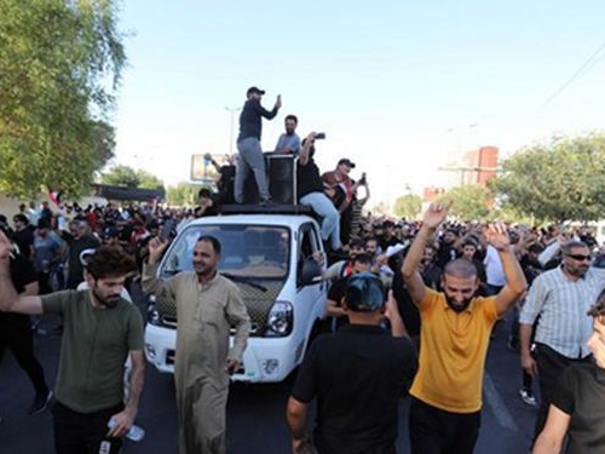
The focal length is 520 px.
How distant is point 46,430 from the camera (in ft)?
14.7

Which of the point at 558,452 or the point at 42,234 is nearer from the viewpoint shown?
the point at 558,452

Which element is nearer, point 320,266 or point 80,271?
point 320,266

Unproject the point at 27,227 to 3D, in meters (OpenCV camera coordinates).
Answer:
(-4.54, 0.00, 8.38)

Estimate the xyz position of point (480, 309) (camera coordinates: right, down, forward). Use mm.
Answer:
(1075, 497, 3218)

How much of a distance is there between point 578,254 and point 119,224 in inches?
512

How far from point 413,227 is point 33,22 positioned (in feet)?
58.3

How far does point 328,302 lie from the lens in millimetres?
5253

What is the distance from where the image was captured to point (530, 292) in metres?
4.50

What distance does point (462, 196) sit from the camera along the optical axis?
73.9 metres

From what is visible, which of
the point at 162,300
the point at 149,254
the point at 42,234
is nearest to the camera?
the point at 149,254

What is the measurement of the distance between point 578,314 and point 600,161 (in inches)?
1170

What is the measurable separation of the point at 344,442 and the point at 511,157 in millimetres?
36361

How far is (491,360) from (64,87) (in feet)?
55.0

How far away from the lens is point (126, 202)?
5515 cm

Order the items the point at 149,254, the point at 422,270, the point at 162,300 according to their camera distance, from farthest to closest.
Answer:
the point at 422,270
the point at 162,300
the point at 149,254

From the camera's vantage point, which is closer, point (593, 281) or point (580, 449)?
point (580, 449)

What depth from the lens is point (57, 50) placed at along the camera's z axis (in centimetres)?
1768

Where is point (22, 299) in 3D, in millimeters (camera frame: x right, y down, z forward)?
(-1546, 401, 2798)

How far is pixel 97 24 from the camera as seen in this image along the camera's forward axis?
65.3 feet

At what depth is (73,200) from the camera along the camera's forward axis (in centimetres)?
2190

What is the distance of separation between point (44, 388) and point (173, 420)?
1317mm

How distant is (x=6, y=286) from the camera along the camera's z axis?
8.78ft
